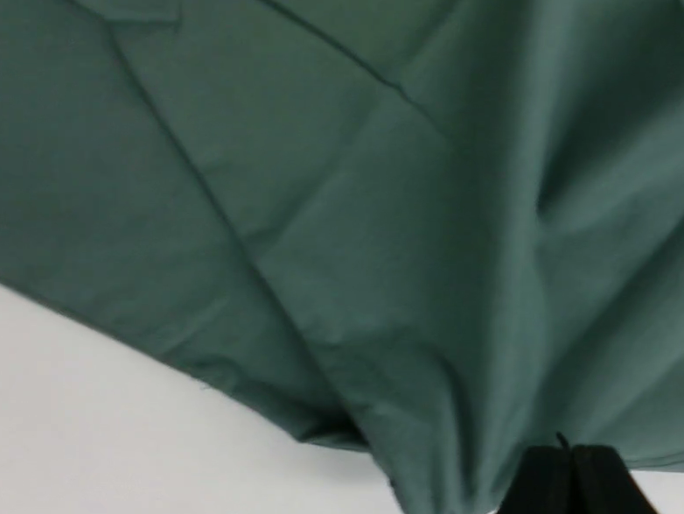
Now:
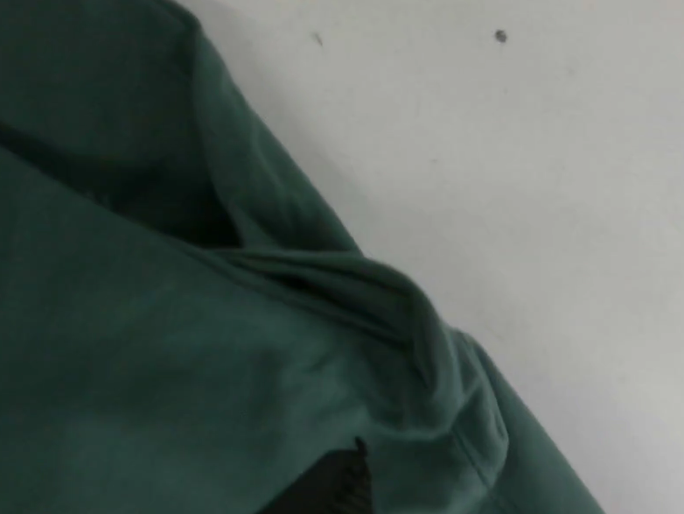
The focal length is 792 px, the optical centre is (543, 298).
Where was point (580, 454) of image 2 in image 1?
out of view
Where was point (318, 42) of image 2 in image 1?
out of view
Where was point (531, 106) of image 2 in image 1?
out of view
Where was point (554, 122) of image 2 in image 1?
out of view
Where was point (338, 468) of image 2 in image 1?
on the gripper
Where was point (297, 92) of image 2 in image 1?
out of view
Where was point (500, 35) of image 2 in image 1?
out of view
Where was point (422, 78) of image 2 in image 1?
out of view
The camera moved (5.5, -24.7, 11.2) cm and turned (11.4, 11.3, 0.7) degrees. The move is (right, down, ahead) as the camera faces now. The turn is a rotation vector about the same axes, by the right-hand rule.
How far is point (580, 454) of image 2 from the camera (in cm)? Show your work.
Match in image 1: out of view, so can't triangulate
Depth: about 21.3 cm
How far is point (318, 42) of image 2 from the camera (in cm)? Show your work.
Match in image 1: out of view, so can't triangulate
Depth: about 20.7 cm
